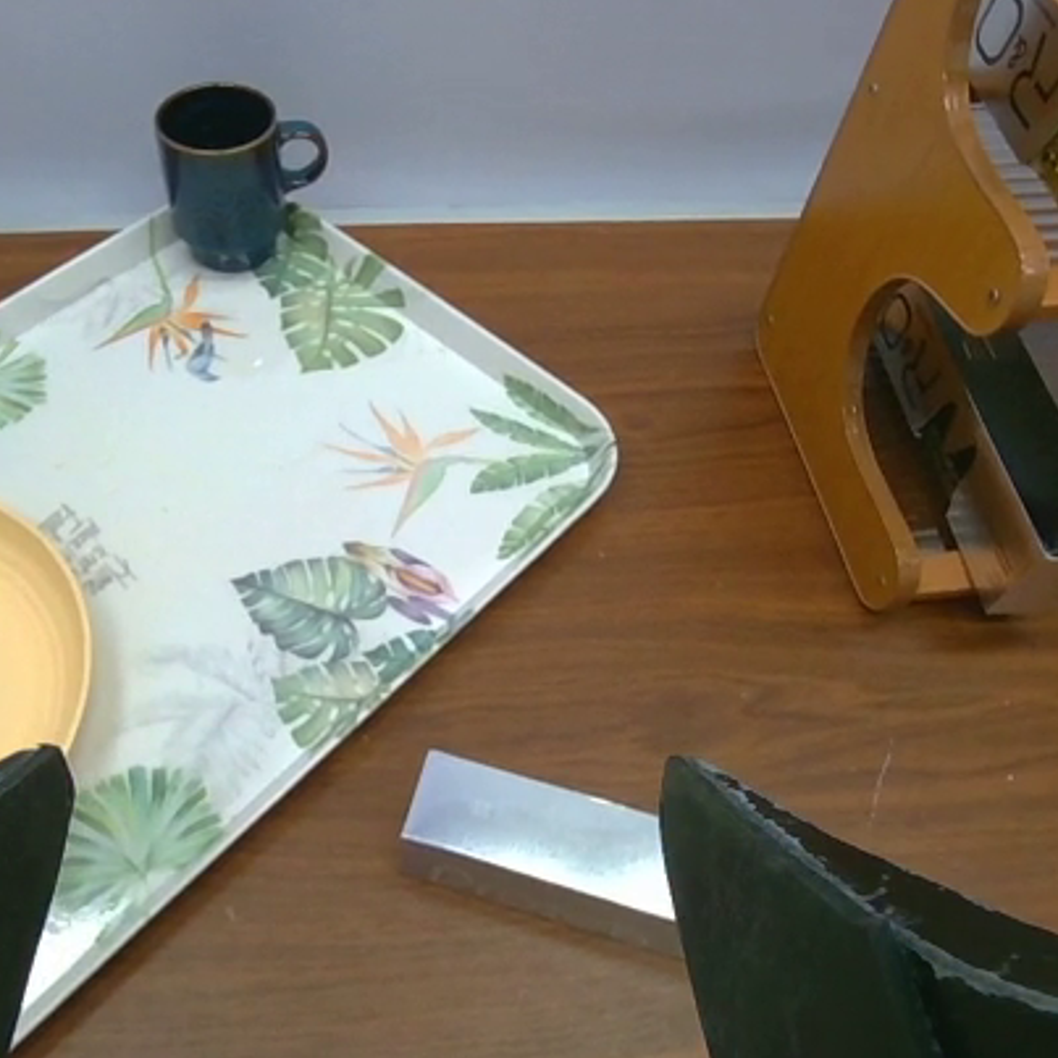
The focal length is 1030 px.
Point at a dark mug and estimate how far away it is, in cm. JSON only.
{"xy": [224, 135], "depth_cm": 54.9}
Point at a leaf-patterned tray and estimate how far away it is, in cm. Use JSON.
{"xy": [287, 468], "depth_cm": 50.6}
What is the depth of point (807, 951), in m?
0.094
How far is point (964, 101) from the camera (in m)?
0.389
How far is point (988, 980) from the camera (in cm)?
7.0
